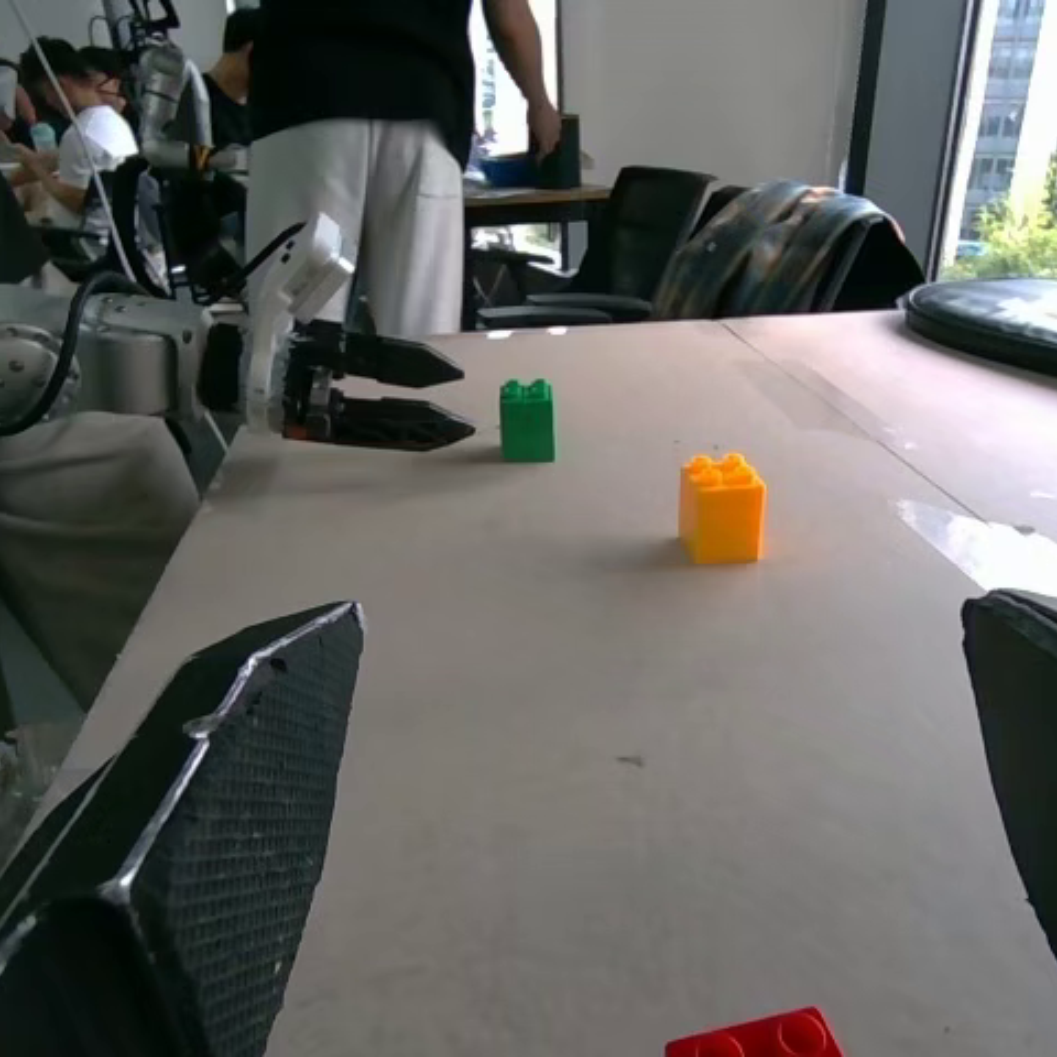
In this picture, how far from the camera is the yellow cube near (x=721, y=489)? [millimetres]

373 mm

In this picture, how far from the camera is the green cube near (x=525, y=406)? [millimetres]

487 mm

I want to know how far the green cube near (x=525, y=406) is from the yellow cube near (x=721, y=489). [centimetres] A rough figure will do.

16 cm

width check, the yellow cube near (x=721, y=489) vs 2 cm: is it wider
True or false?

true

